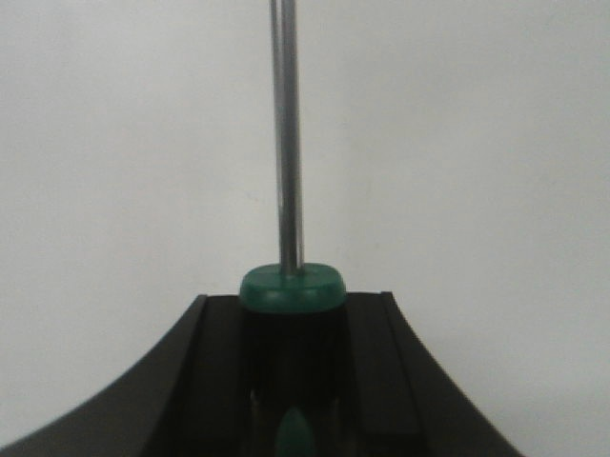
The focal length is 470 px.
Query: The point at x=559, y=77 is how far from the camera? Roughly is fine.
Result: 18 cm
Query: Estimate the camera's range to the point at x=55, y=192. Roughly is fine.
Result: 19 cm
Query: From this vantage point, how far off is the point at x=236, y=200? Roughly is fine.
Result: 19 cm
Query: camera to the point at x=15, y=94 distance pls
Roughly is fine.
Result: 19 cm
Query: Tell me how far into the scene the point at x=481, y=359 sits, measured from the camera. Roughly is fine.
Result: 19 cm
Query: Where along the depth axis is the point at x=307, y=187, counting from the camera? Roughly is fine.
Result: 19 cm
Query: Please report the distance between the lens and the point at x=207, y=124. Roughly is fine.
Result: 19 cm
